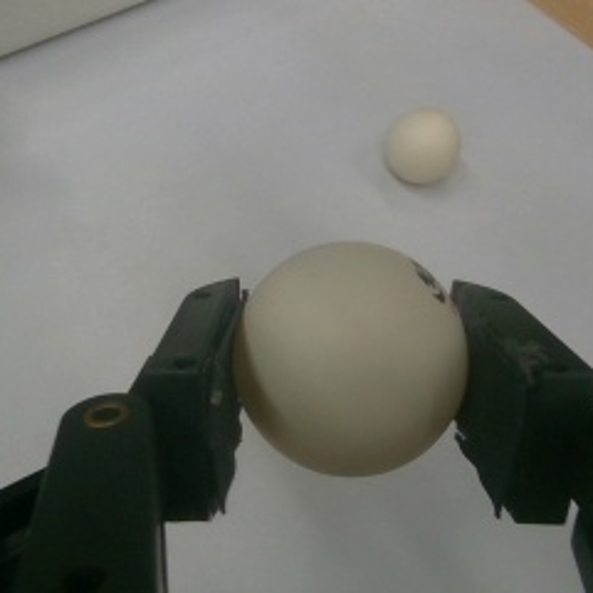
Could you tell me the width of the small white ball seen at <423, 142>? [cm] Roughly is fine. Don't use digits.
Four centimetres
